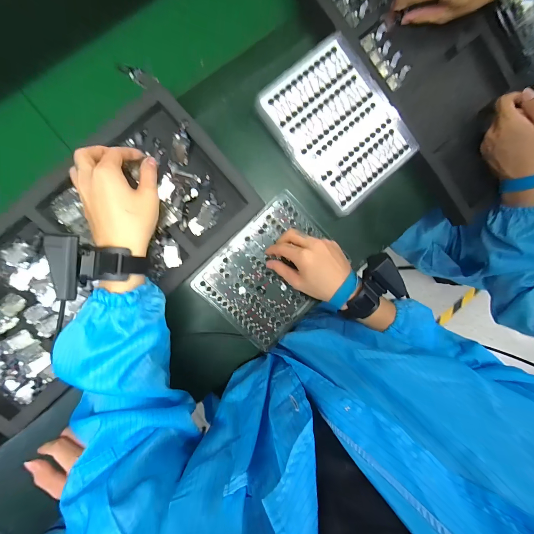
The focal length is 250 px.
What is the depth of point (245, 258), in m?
0.408
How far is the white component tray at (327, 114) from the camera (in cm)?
39.6
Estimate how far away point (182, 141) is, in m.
0.355
